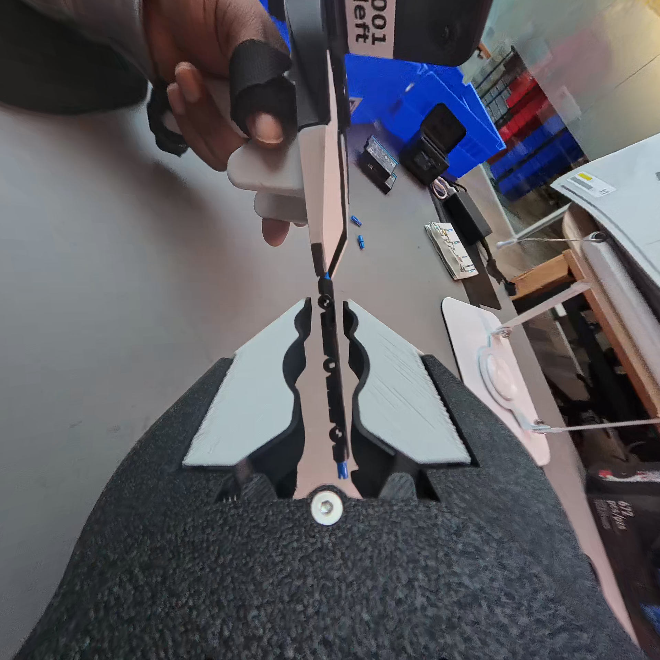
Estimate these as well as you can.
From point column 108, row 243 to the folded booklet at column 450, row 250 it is 419 mm.
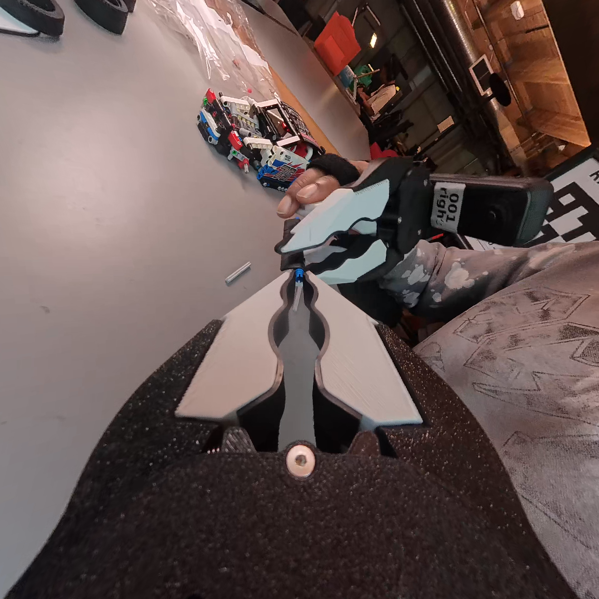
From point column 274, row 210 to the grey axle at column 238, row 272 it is 149 mm.
